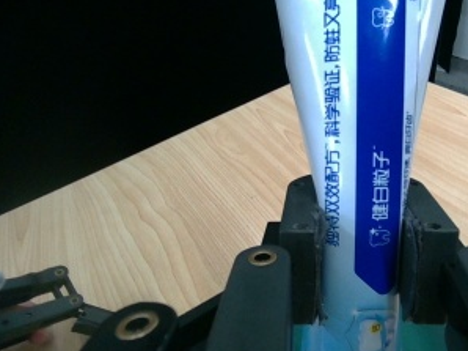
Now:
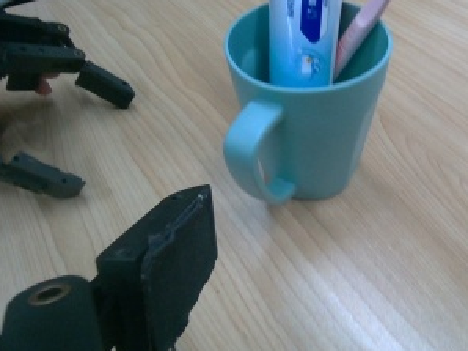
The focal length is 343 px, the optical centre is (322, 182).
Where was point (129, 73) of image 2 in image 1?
[140, 283]
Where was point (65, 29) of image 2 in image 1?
[63, 271]
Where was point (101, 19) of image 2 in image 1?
[120, 206]
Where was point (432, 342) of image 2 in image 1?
out of view
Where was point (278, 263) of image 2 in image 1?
out of view
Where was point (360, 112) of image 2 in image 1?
out of view
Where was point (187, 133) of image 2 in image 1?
out of view
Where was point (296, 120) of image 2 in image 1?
out of view
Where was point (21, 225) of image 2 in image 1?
out of view
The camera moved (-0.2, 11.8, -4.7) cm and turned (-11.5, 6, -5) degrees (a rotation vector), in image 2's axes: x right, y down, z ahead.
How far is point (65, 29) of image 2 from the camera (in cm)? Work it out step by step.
Match in image 1: (63, 271)
Lens distortion: small
Without the rotation = (63, 271) rotated by (11.5, -6, 5) degrees = (5, 179)
Disparity in y = 179 - 29 = 150 px
Pixels from centre = 179 - 182 = -3 px
Depth = (focal length * move down - pixels from centre * move ahead) / disparity = (343 * 11.8 - (-3) * (-4.7)) / 150 = (4047.4 - 14.1) / 150 = 4033.3 / 150 = 26.9 cm
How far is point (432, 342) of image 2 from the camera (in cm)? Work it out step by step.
Match in image 1: out of view, so can't triangulate
Estimated depth ~ 18.4 cm
